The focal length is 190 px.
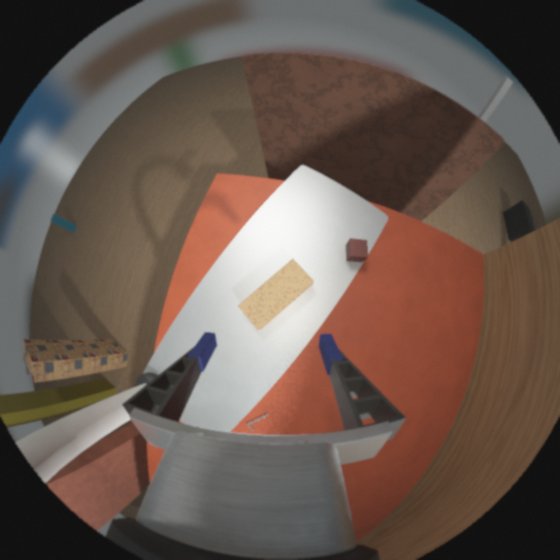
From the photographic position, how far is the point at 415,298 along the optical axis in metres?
0.299

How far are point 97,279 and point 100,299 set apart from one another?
200 mm

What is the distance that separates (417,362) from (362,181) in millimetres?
630

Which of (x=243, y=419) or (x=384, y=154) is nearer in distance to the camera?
(x=243, y=419)

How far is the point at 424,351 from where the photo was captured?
279 mm

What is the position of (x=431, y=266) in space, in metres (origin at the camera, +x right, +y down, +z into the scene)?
(0.307, -0.027, 0.307)

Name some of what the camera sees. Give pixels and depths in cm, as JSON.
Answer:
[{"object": "cube", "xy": [356, 250], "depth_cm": 29.3}, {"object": "box", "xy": [276, 294], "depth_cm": 29.0}]

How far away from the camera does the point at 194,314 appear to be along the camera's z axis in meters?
0.326

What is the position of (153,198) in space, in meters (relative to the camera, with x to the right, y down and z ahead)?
(-1.040, -0.670, 1.253)

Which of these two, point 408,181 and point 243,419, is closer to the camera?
point 243,419

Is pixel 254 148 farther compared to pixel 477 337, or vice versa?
pixel 254 148

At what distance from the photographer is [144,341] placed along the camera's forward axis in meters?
1.040

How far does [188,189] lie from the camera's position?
48.27 inches

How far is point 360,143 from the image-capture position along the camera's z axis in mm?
452

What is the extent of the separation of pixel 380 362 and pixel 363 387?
261 millimetres

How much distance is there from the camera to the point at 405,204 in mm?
635

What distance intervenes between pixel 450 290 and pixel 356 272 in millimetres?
229

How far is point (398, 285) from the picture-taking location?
307mm
